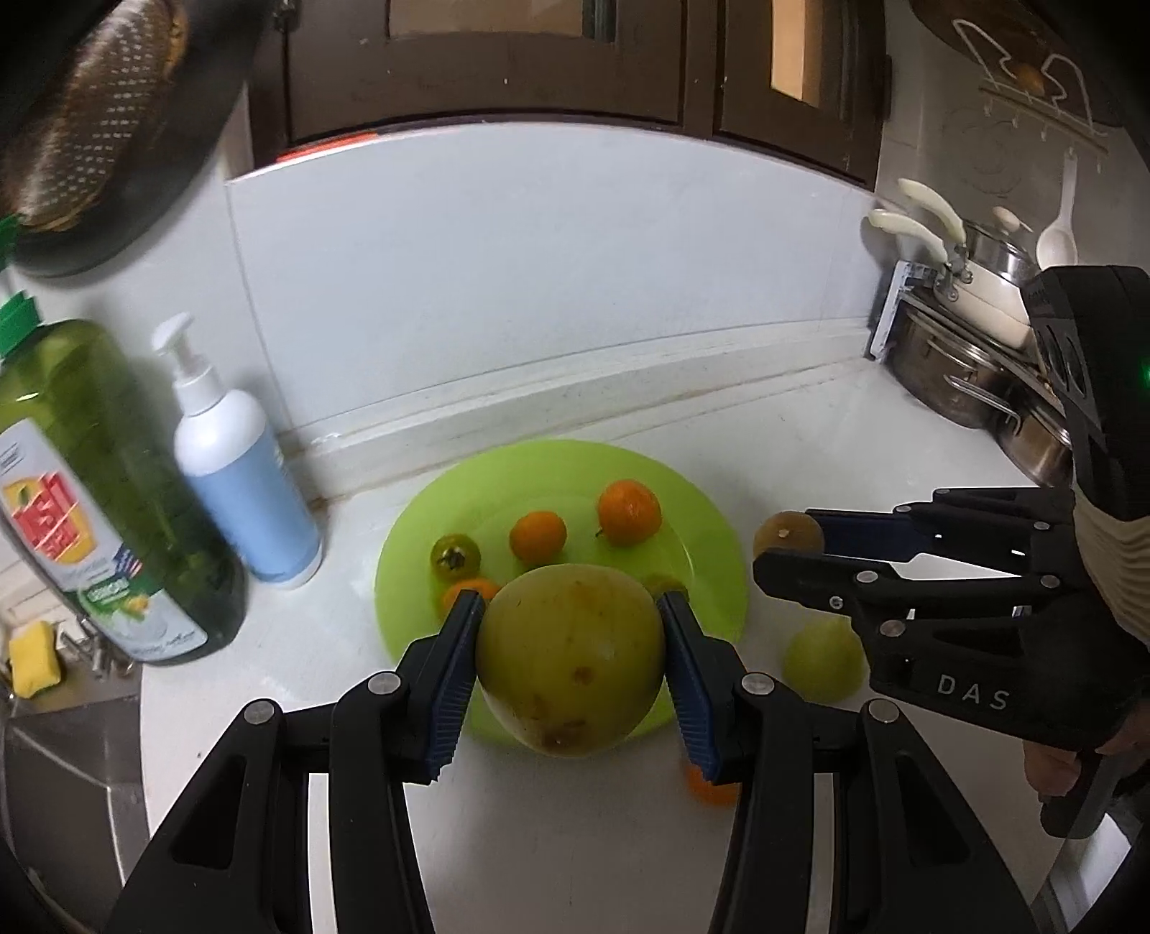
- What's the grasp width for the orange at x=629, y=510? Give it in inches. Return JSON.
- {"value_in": 1.5}
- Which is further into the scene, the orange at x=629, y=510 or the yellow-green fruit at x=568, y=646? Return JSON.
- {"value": "orange"}
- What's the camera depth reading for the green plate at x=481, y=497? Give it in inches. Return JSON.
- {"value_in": 11.8}
